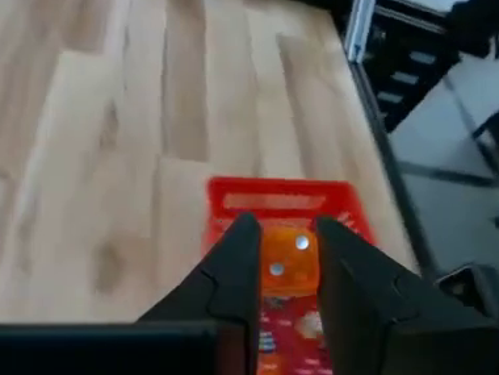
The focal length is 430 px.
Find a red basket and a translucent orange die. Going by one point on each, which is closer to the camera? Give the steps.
Red basket: pixel (285, 201), depth: about 30.3 cm
Translucent orange die: pixel (288, 242), depth: about 9.6 cm
Compare the depths: 9.6 < 30.3
Closer: translucent orange die
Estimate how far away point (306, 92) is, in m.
0.464
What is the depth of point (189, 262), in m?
0.296
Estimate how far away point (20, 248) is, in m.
0.263
